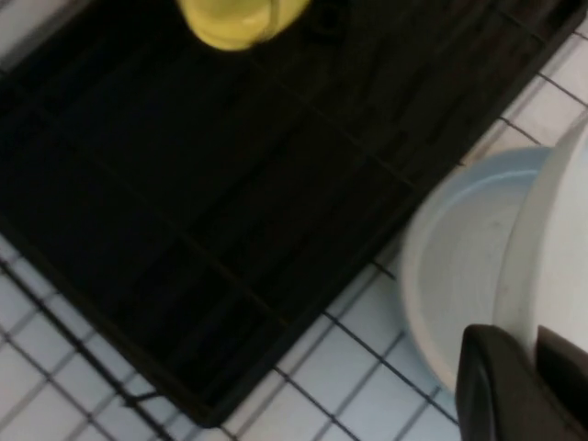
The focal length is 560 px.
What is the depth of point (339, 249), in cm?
38.2
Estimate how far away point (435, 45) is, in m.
0.429
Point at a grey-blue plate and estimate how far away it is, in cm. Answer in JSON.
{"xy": [450, 276], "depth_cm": 37.3}
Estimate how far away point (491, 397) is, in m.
0.090
